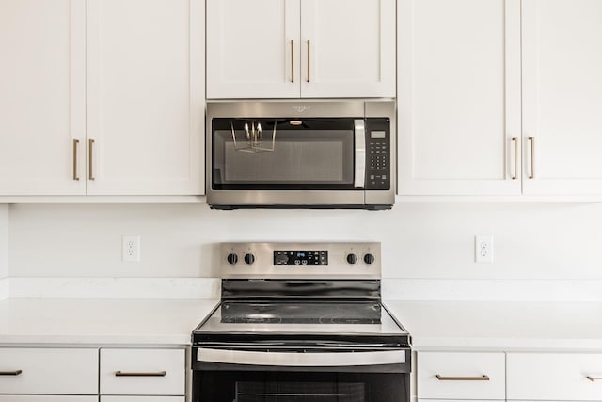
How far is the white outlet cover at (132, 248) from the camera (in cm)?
202.9
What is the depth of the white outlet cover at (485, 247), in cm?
198.6
